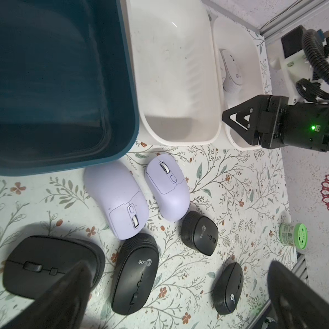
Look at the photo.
- Work out how far left or right the black mouse at (26,267) is from the claw.
a: 6.1 in left
b: 6.1 in right
- a
- What is the forward (approach-axis) distance from the jaw tips to the black mouse at (26,267)?
a: 1.2 in
b: 2.4 in
- b
